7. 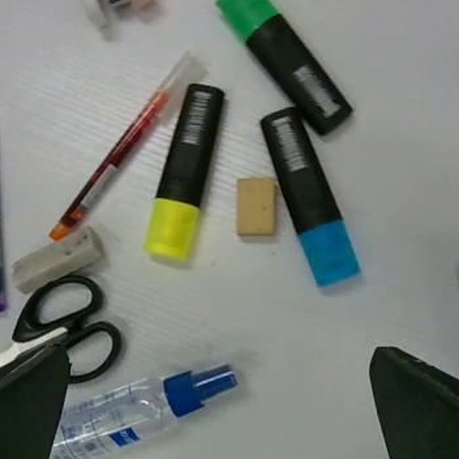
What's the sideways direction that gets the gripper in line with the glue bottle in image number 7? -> Left.
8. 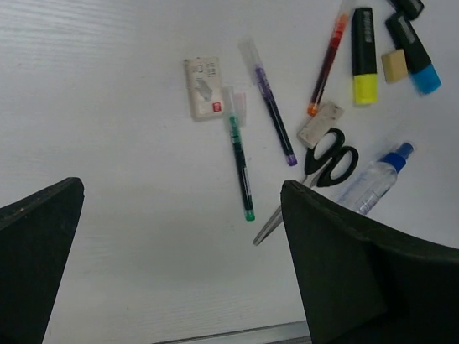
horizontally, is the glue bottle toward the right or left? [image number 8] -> Right.
